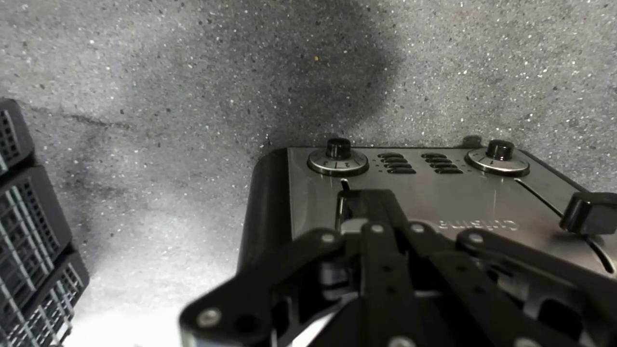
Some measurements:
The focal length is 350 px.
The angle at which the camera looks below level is 62°.
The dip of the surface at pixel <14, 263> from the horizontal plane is 90°.
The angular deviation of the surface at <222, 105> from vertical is 90°.
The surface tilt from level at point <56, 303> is 87°.
